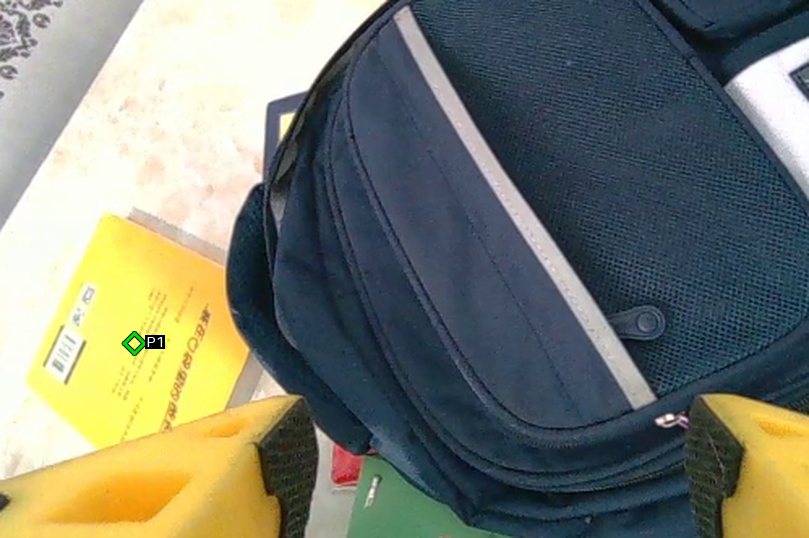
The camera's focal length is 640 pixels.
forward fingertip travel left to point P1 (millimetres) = 282
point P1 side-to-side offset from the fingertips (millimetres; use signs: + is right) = -253
